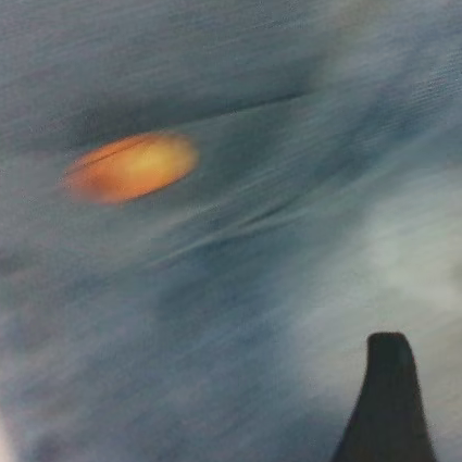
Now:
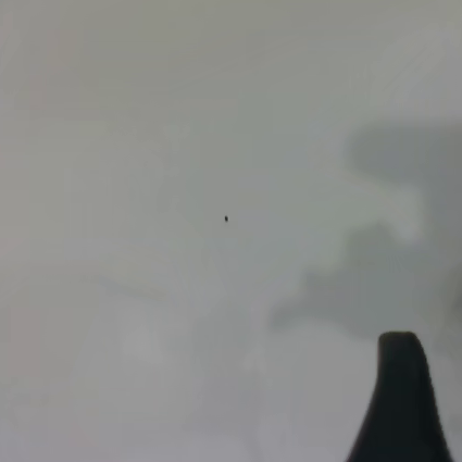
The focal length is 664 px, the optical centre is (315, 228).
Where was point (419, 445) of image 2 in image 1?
on the gripper
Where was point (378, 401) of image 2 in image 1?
on the gripper
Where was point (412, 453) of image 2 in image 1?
on the gripper
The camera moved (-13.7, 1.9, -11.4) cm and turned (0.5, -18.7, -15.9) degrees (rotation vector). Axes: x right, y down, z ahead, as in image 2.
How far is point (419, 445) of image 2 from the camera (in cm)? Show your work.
In image 1: it moves with the camera, so can't triangulate
Depth by eye ≈ 8.9 cm
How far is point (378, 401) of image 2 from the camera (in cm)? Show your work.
In image 1: it moves with the camera, so can't triangulate
Depth by eye ≈ 9.9 cm
